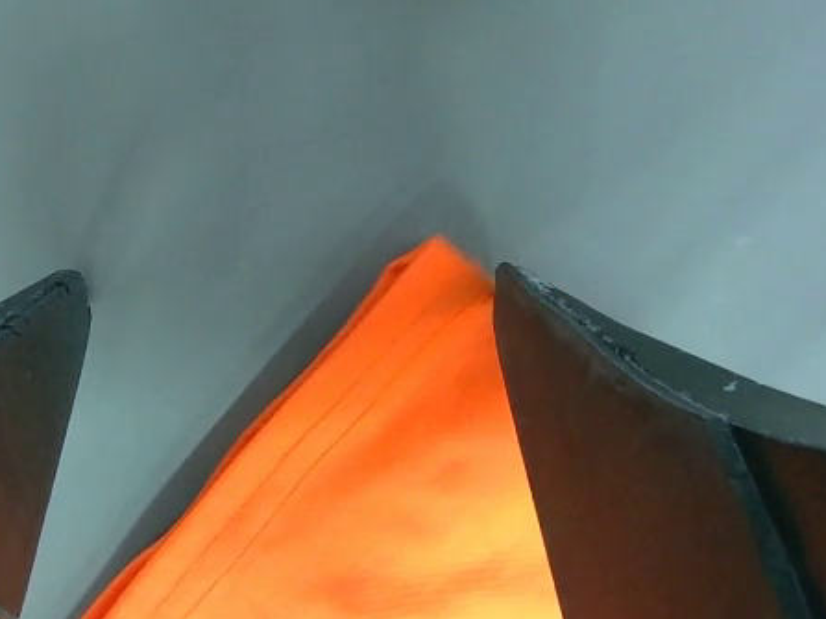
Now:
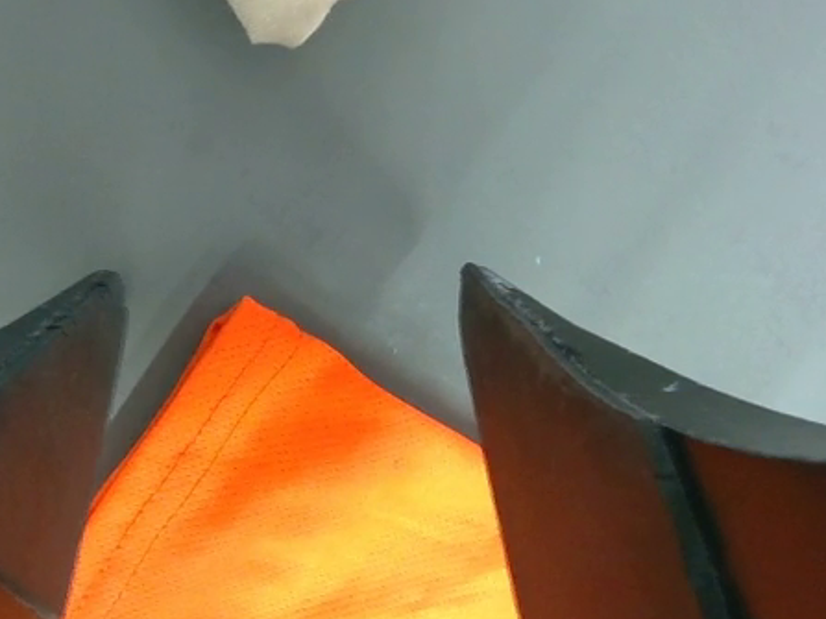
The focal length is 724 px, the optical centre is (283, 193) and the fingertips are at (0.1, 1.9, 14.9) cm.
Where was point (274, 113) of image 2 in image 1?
[481, 52]
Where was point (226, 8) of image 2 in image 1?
out of view
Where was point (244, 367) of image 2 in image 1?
[418, 313]
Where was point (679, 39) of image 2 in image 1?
out of view
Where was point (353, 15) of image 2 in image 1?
out of view
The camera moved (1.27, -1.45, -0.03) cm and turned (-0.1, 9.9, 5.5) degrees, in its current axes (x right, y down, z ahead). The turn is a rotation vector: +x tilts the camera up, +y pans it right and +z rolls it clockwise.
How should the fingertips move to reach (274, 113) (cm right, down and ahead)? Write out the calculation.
Match in image 1: (481, 52)
Lens distortion: small
With the camera's turn undone = (481, 52) rotated by (0.1, -9.9, -5.5) degrees = (338, 43)
Shift in y = 43 − 113 = -70 px
Pixels from centre = 43 − 193 = -150 px
Depth = (focal length × move down − pixels from centre × move ahead) ÷ shift = (724 × (-1.45) − (-150) × (-0.03)) ÷ (-70) = (-1049.8 − 4.5) ÷ (-70) = -1054.3 ÷ (-70) = 15.1 cm
Right of the camera = (x − centre x) × depth ÷ focal length = (274 − 283) × 15.1 ÷ 724 = -0.2 cm
Down from the camera = (y − centre y) × depth ÷ focal length = (113 − 193) × 15.1 ÷ 724 = -1.7 cm
Offset = (right, down, depth) − fingertips = (-0.2, -1.7, 15.1) − (0.1, 1.9, 14.9) = (-0.3, -3.6, 0.2) cm
Between the fingers? no
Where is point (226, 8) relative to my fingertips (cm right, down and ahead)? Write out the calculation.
Match in image 1: out of view, so can't triangulate
Estimated depth ≈ 14.5 cm
Right of the camera = (x − centre x) × depth ÷ focal length = (226 − 283) × 14.5 ÷ 724 = -1.1 cm
Down from the camera = (y − centre y) × depth ÷ focal length = (8 − 193) × 14.5 ÷ 724 = -3.7 cm
Offset = (right, down, depth) − fingertips = (-1.1, -3.7, 14.5) − (0.1, 1.9, 14.9) = (-1.2, -5.6, -0.4) cm
Between the fingers? no
